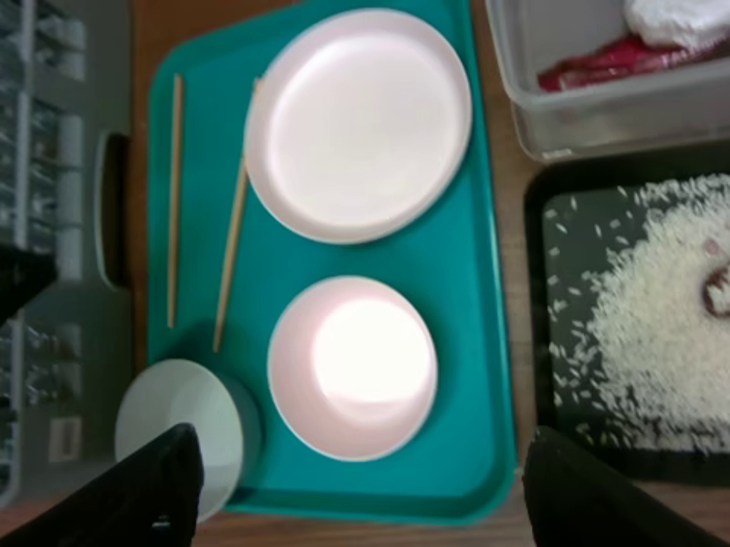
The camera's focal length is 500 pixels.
The spot at [314, 116] is less than 50 centimeters from camera, true?
Answer:
yes
Under 61 centimeters from the camera, the spot at [151, 362]?
Answer:
yes
I want to know how far the spot at [405, 70] is from the camera.
Answer:
38.4 centimeters
